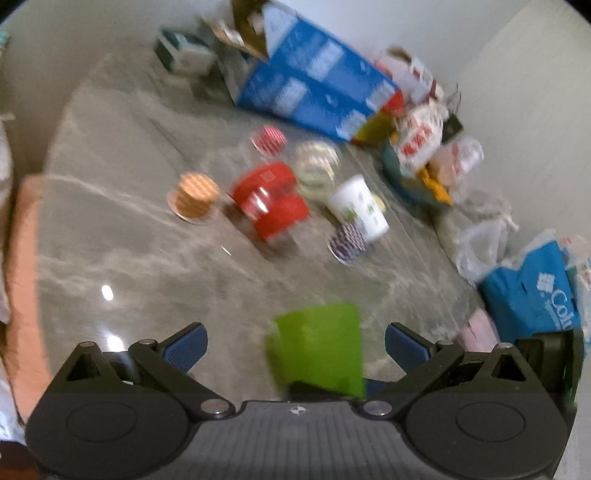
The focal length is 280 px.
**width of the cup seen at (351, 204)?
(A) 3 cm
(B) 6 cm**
(B) 6 cm

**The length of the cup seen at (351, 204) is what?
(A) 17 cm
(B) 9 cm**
(B) 9 cm

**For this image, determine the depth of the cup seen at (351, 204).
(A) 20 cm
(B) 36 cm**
(B) 36 cm

